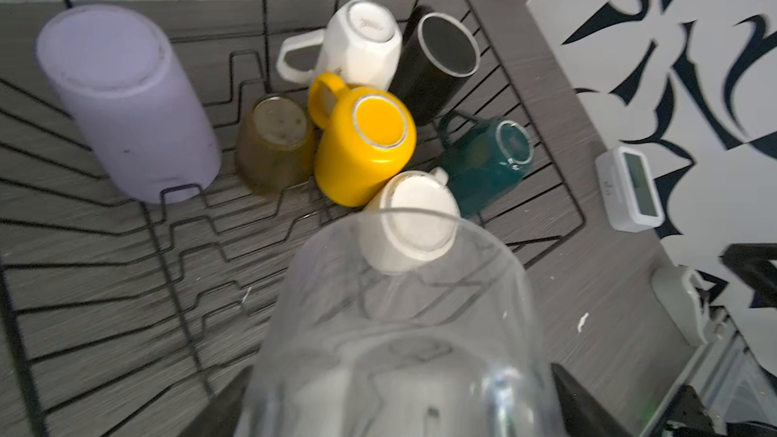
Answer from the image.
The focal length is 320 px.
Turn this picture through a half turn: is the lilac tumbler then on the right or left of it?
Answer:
right
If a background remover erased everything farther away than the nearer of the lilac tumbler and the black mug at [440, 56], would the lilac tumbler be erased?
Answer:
no
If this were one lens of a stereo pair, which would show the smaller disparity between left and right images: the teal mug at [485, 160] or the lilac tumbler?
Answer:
the teal mug
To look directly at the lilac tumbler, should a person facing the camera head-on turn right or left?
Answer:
right
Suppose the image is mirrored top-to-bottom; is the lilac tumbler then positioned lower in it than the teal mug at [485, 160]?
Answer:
yes
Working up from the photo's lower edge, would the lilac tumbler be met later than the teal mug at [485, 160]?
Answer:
yes
